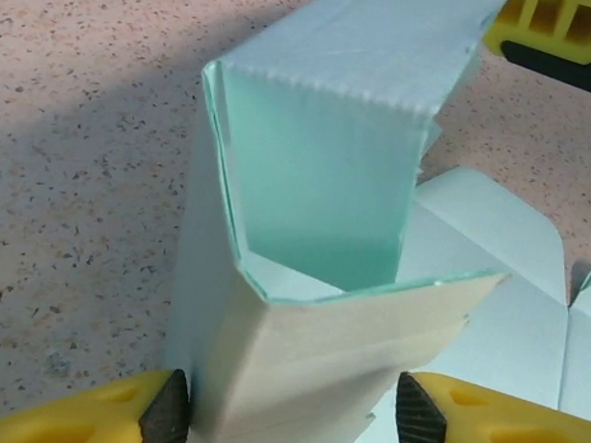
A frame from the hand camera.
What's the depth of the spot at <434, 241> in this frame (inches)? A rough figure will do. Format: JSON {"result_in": 10}
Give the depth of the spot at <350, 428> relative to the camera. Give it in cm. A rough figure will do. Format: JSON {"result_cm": 12}
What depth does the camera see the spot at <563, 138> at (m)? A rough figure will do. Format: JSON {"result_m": 0.33}
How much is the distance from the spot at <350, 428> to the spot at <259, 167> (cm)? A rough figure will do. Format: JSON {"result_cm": 7}
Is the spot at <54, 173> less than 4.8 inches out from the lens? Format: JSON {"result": false}
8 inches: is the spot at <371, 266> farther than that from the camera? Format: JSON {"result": false}
